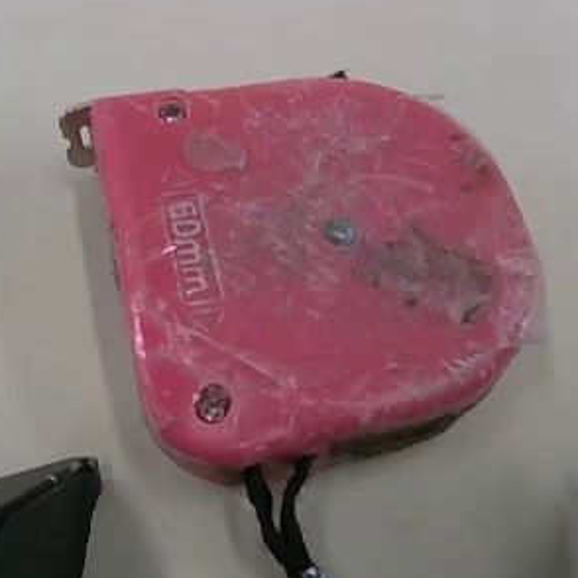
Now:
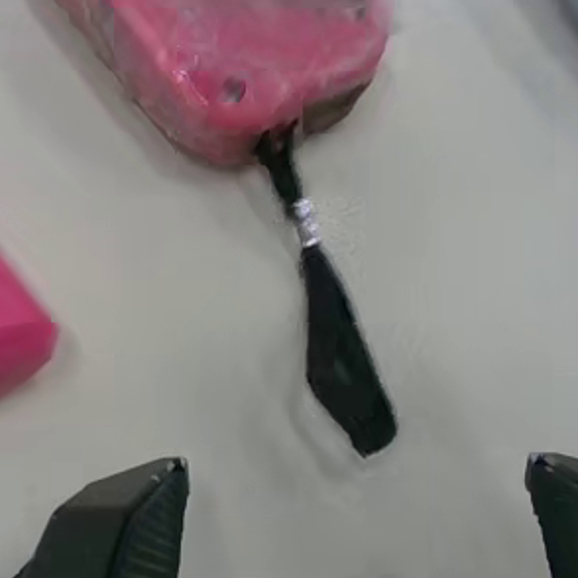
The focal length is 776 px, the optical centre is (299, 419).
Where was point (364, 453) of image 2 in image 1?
out of view
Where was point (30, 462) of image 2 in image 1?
out of view
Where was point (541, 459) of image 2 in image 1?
on the gripper
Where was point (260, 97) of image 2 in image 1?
moved
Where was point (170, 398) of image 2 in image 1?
out of view
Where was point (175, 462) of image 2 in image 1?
on the gripper
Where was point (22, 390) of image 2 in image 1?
out of view
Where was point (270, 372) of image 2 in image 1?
out of view
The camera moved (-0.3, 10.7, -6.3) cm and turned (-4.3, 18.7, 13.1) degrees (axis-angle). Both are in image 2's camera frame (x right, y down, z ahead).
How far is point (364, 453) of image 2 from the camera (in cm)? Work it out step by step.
Match in image 1: out of view, so can't triangulate
Estimated depth: about 13.1 cm
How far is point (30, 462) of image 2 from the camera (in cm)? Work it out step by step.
Match in image 1: out of view, so can't triangulate
Estimated depth: about 11.6 cm
